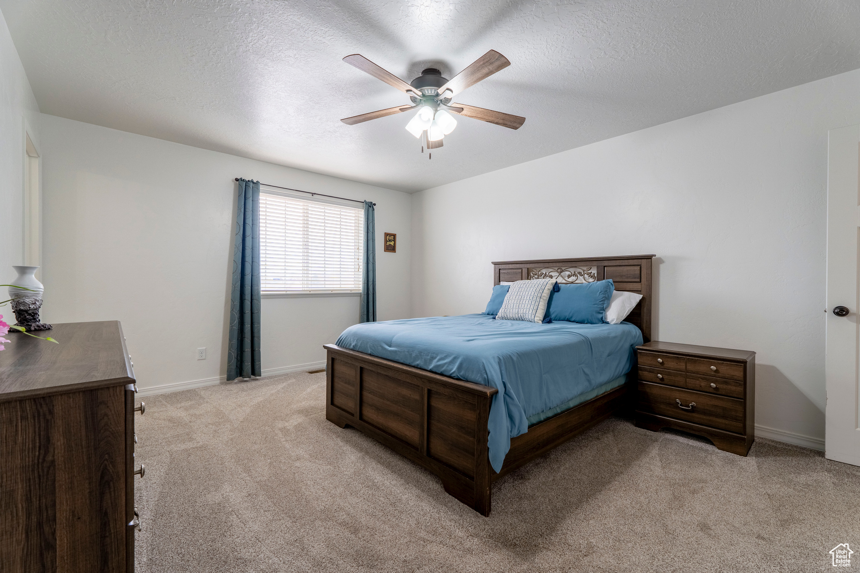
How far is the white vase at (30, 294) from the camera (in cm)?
173.4
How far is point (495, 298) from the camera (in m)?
3.80
